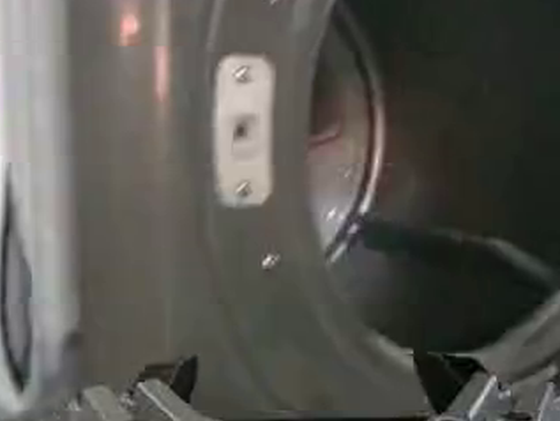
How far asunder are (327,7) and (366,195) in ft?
2.816

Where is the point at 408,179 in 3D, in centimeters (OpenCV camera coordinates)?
(24.8, -5.9, 112.1)

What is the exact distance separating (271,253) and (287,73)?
0.108m

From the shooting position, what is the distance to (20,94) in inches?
35.48

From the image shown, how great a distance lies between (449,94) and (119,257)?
32.90 inches

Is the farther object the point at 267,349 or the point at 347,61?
the point at 347,61

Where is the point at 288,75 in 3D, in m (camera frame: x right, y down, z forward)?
(0.005, -0.080, 0.348)

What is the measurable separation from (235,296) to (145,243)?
0.062 meters

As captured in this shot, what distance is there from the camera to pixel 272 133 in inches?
13.66

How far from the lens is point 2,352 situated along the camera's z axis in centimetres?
93.4

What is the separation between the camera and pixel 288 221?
36.0cm

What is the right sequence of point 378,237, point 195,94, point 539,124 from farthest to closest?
point 378,237, point 539,124, point 195,94

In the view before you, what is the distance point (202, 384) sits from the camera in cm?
33.3

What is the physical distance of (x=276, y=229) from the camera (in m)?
0.355

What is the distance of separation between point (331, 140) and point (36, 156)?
21.88 inches

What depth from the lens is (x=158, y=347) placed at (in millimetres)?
325

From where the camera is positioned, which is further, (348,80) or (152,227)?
(348,80)

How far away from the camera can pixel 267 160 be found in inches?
13.68

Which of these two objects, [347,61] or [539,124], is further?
[347,61]

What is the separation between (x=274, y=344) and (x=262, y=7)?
0.198 meters

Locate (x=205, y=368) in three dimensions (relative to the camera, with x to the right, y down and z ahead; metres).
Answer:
(-0.043, 0.091, 0.334)

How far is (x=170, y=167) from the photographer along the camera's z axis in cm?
31.8

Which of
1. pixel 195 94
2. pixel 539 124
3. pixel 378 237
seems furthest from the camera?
pixel 378 237
